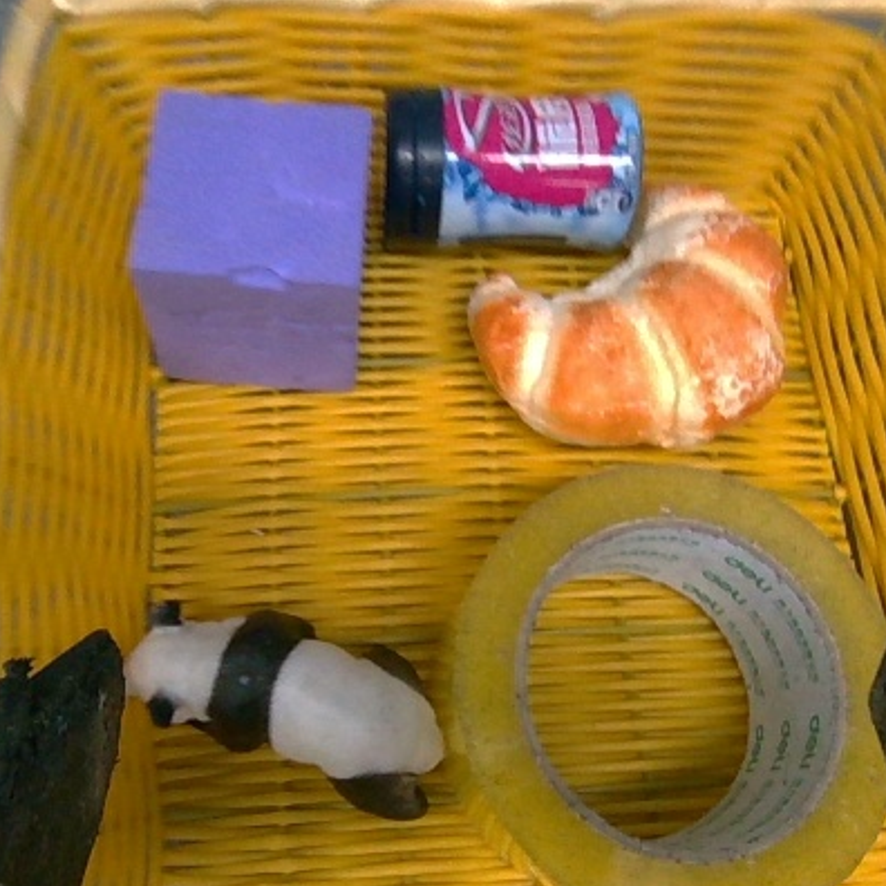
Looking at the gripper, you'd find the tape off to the right in this shot.
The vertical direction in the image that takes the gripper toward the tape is down.
